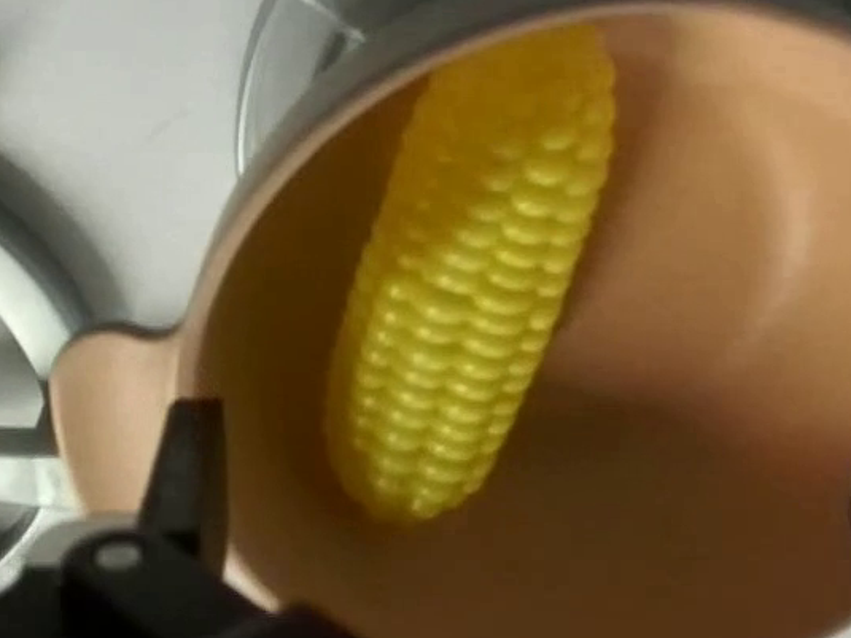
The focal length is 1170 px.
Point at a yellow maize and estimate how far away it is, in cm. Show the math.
Position in the image: (500, 172)
Opposite edges: (370, 233), (562, 298)
Apparent span = √((562 - 370)² + (298 - 233)²) = 203 px
True span ≈ 3.0 cm
Depth = focal length · true span / apparent span = 1170 · 3.0 / 203 = 17.3 cm
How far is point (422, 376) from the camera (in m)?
0.179
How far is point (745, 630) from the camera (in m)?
0.186
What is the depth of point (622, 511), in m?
0.205
